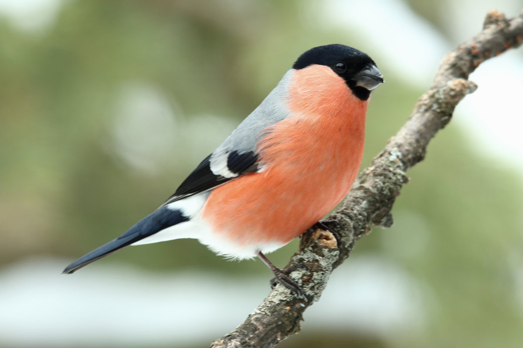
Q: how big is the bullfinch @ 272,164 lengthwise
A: 14.2 centimeters
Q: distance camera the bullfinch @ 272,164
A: 27.7 centimeters
